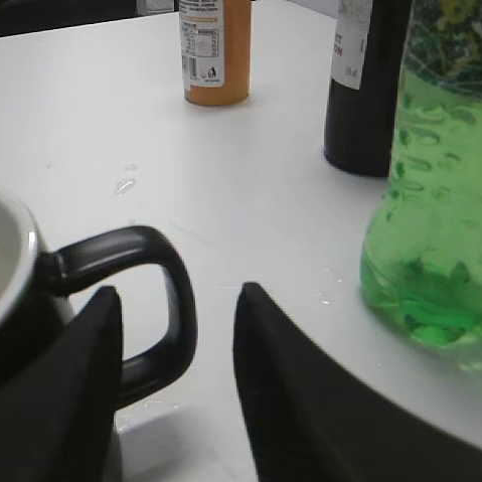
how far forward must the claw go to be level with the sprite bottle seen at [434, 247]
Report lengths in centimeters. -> 4.3 centimeters
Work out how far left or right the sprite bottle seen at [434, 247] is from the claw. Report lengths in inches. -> right 3.3 inches
